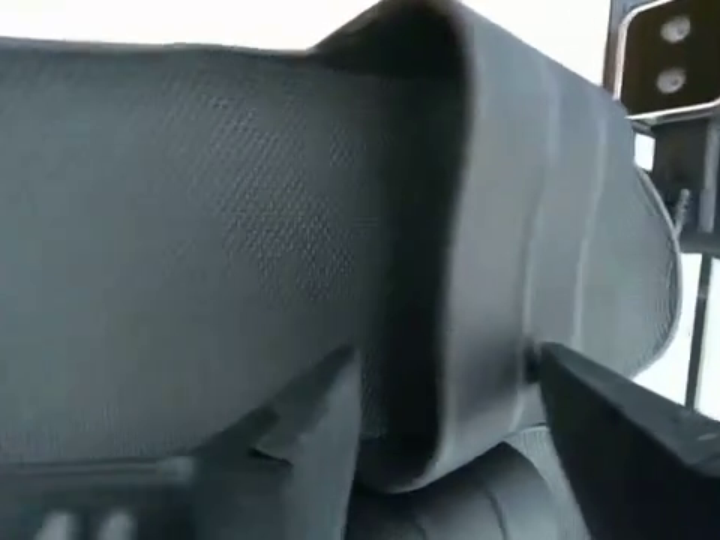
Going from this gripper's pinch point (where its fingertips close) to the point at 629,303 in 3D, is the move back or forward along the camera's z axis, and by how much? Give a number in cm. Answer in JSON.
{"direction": "forward", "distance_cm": 3.4}

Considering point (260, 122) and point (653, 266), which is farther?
point (653, 266)

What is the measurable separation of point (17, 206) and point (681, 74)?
19.9 centimetres

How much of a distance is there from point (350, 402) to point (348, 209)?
4.4 cm

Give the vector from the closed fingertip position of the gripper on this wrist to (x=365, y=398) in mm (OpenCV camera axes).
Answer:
(-19, 10, 6)

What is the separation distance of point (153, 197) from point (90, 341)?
0.032m

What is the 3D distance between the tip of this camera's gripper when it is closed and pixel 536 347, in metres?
0.022

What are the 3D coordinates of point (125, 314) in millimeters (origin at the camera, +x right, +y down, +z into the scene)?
(-49, 9, 106)

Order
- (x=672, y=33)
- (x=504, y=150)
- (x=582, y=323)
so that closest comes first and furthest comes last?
(x=504, y=150), (x=582, y=323), (x=672, y=33)

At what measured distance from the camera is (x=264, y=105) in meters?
0.105

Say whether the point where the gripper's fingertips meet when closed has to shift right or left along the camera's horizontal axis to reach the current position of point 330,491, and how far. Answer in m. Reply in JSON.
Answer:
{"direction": "left", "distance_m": 0.025}

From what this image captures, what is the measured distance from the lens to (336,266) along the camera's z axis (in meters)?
0.112

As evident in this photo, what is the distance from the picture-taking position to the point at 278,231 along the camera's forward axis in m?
0.110

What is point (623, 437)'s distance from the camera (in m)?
0.069

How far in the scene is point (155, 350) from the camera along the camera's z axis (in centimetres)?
10.8

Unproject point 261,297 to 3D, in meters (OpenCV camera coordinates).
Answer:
(-0.022, 0.006, 0.111)

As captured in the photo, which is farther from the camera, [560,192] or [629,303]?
[629,303]

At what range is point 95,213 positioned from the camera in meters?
0.104

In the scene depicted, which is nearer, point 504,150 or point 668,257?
point 504,150

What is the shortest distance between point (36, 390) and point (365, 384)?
0.066m

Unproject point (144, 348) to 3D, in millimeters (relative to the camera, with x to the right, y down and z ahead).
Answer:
(-46, 17, 108)

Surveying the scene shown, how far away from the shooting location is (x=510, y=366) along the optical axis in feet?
0.353

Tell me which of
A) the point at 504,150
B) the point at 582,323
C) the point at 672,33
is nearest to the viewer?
the point at 504,150

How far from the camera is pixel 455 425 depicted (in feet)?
0.331

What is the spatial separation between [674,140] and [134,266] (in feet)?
0.596

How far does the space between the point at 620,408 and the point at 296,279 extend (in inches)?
2.77

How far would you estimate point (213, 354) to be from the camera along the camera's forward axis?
10.9cm
